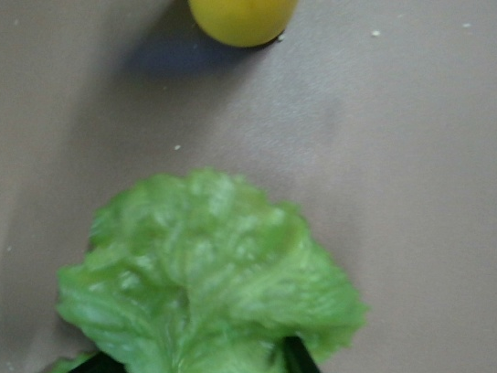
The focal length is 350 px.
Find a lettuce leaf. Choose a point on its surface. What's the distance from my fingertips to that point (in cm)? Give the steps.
Where the fingertips would meet: pixel (206, 349), depth ≈ 16.4 cm
Lettuce leaf: pixel (202, 271), depth ≈ 12.8 cm
Forward = object depth − fingertip depth = 12.8 − 16.4 = -3.6 cm
Right of the fingertips ≈ 0.1 cm
Down from the fingertips ≈ -4.1 cm
Total distance = √(forward² + right² + down²) = √((-3.6)² + 0.1² + (-4.1)²) = 5.5 cm
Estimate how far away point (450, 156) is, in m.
0.164
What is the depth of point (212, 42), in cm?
15.6
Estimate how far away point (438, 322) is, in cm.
15.9
